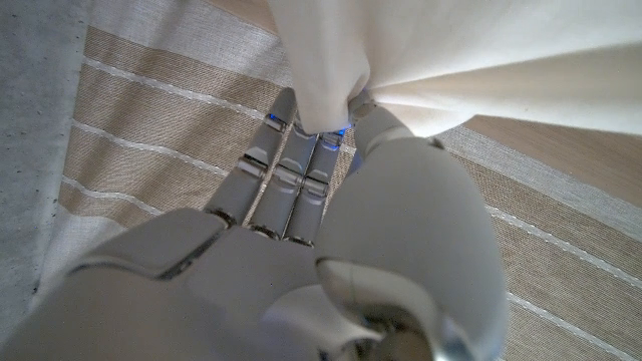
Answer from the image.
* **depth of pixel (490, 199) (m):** 0.359
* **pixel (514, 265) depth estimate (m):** 0.370
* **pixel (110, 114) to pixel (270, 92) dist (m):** 0.299
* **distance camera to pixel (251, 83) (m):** 0.368
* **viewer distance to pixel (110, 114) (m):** 0.402
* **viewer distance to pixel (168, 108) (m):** 0.390
